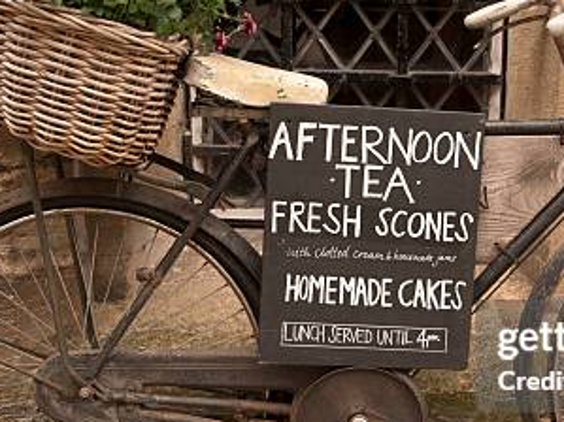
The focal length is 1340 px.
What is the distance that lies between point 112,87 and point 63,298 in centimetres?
93

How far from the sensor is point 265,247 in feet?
10.2

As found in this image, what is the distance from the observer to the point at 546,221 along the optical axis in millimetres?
3153

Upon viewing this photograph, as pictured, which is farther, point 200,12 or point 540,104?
point 540,104

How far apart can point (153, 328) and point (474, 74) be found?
1112 mm

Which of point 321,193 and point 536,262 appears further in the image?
point 536,262

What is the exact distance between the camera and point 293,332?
315cm

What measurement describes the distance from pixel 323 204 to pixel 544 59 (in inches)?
33.6

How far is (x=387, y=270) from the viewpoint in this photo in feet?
10.2

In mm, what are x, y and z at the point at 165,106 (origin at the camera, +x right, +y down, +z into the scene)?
(-255, -229, 2956)

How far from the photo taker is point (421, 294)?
10.2ft

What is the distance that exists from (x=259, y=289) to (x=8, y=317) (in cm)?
79

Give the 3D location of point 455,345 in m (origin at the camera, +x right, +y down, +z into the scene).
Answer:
(0.41, 0.32, 3.15)

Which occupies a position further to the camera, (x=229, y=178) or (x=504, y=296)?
(x=504, y=296)

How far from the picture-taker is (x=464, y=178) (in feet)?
10.0

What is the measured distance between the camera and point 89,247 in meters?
3.66

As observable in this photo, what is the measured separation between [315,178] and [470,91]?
0.83 m

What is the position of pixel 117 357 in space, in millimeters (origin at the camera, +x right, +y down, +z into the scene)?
(-400, 357, 3303)

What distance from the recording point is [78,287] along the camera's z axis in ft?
11.6

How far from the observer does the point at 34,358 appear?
3445 millimetres

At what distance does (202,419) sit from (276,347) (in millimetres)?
304
